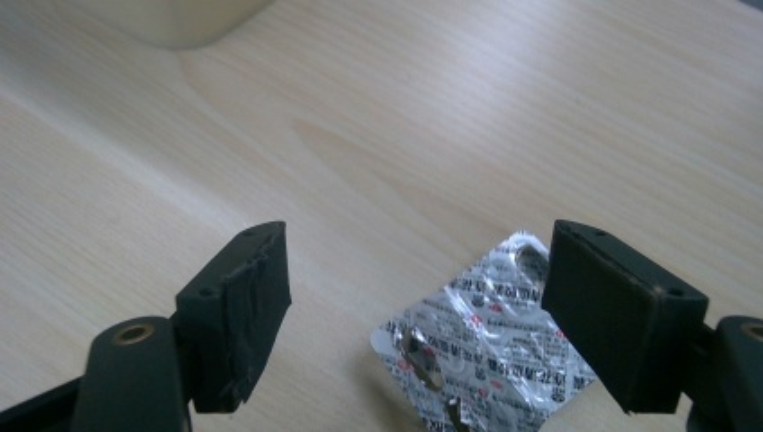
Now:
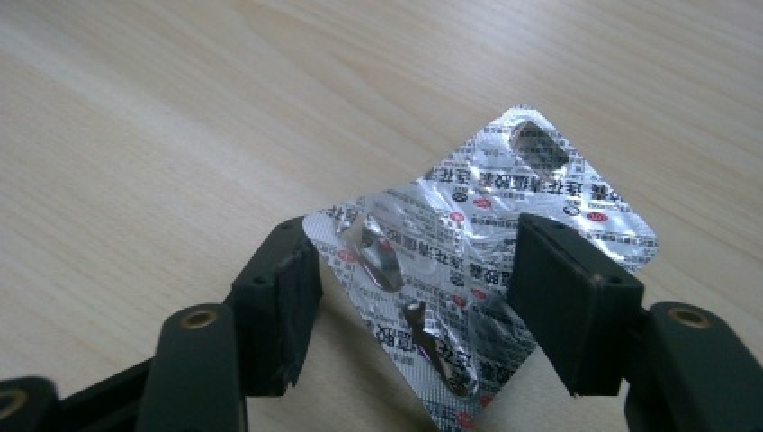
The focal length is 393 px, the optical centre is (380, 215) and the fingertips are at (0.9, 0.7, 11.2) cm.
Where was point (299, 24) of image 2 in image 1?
[345, 143]
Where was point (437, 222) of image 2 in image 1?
[461, 324]
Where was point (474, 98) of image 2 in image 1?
[486, 211]
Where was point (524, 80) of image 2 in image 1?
[526, 195]
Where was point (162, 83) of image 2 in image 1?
[239, 196]
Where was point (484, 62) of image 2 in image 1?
[494, 179]
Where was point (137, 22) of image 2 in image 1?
[216, 140]
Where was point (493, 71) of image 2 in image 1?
[501, 187]
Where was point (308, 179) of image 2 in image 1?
[360, 282]
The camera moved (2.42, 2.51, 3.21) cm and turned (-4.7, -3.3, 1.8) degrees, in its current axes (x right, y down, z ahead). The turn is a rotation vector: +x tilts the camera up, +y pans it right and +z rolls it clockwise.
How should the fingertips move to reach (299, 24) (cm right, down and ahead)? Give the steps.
In image 1: (345, 143)
Lens distortion: small
Corrected for the turn = (345, 143) rotated by (4.7, 3.3, -1.8) degrees = (365, 110)
Parallax in y = 110 - 24 = 86 px
Pixels from centre = 110 - 215 = -105 px
Depth = (focal length × move down - pixels from centre × move ahead) / parallax = (393 × 2.51 - (-105) × 3.21) / 86 = (986.43 - (-337.05)) / 86 = 1323.48 / 86 = 15.4 cm
Right of the camera = (x - centre x) × depth / focal length = (299 - 380) × 15.4 / 393 = -3.2 cm
Down from the camera = (y - centre y) × depth / focal length = (24 - 215) × 15.4 / 393 = -7.5 cm
From the fingertips = (right, down, depth) - fingertips = (-3.2, -7.5, 15.4) - (0.9, 0.7, 11.2) = (-4.1, -8.2, 4.2) cm
Would closing now pinch that exact spot? no
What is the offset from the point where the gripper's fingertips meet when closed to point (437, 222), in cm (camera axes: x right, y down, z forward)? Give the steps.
In image 1: (461, 324)
Lens distortion: small
Corrected for the turn = (461, 324) rotated by (4.7, 3.3, -1.8) degrees = (486, 288)
Parallax in y = 288 - 222 = 66 px
Pixels from centre = 288 - 215 = 73 px
Depth = (focal length × move down - pixels from centre × move ahead) / parallax = (393 × 2.51 - 73 × 3.21) / 66 = (986.43 - 234.33) / 66 = 752.1 / 66 = 11.4 cm
Right of the camera = (x - centre x) × depth / focal length = (437 - 380) × 11.4 / 393 = 1.7 cm
Down from the camera = (y - centre y) × depth / focal length = (222 - 215) × 11.4 / 393 = 0.2 cm
From the fingertips = (right, down, depth) - fingertips = (1.7, 0.2, 11.4) - (0.9, 0.7, 11.2) = (0.8, -0.5, 0.2) cm
Would closing now pinch that exact spot? yes
